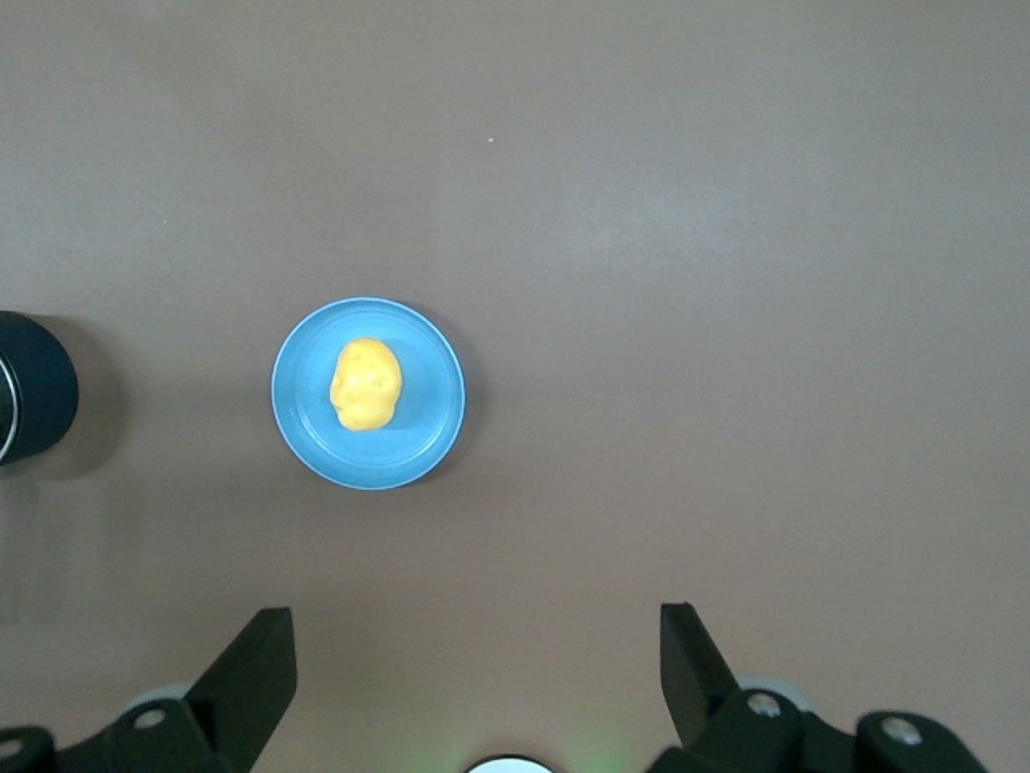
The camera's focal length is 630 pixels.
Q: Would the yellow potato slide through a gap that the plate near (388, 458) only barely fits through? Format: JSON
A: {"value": "yes"}
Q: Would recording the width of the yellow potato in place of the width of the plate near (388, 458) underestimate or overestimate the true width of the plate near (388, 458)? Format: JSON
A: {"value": "underestimate"}
